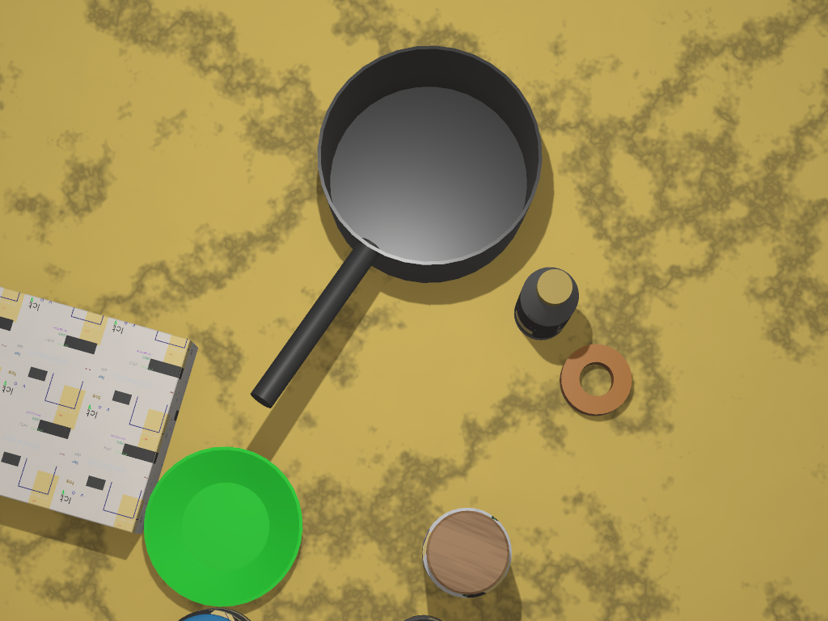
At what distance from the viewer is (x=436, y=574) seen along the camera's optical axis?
1.422m

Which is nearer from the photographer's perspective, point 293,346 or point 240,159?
point 293,346

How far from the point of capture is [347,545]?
1.554 meters

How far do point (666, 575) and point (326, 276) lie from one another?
42.2cm

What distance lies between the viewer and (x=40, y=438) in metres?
1.508

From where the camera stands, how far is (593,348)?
1562mm

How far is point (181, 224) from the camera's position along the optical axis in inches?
62.92

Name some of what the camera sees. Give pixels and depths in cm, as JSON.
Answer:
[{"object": "pot", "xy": [417, 179], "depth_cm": 160.1}, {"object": "bottle", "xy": [546, 303], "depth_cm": 143.6}]

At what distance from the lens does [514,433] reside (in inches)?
61.77

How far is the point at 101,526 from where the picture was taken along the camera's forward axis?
5.105 ft

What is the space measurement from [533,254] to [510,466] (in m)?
0.203

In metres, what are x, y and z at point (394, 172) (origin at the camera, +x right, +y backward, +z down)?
(-0.019, -1.602, -0.132)

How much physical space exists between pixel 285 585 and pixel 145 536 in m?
0.136

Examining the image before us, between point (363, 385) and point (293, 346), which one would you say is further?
point (363, 385)

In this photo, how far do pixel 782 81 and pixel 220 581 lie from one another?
2.347ft

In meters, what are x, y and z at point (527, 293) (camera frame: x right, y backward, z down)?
(0.099, -1.465, -0.015)

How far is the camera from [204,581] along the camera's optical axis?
1537mm
